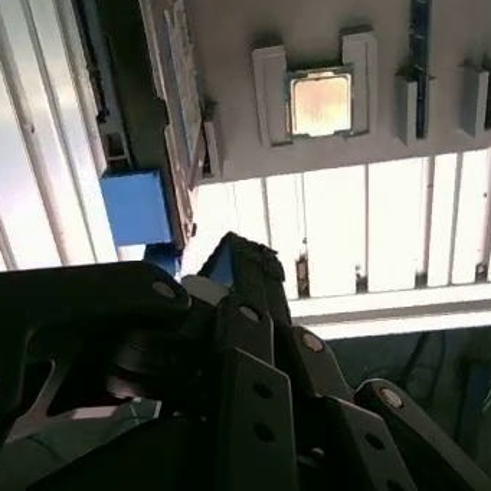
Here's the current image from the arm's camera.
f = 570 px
the processor chip at (320, 94), width
I need it in mm. Roughly is fine. Leave out the unit.
33
